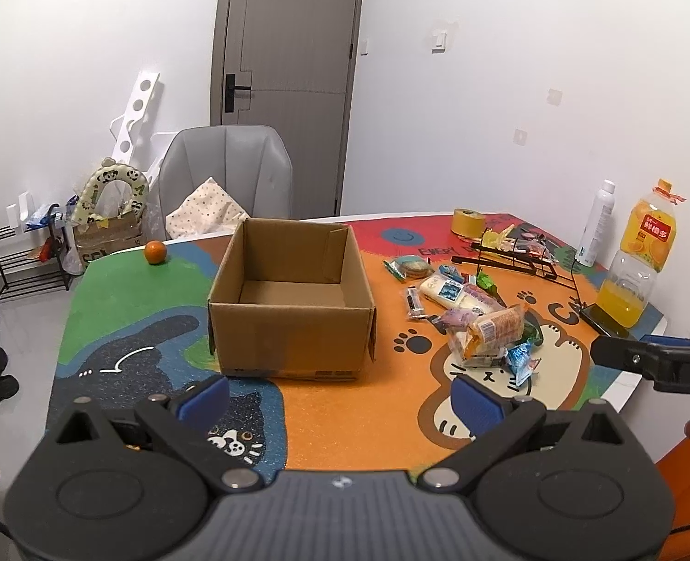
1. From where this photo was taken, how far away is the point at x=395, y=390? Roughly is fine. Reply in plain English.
Maybe 0.36 meters.
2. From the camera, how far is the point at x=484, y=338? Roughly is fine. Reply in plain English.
0.37 meters or so.
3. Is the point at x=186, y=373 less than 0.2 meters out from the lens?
No.
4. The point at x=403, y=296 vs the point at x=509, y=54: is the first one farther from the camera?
No.
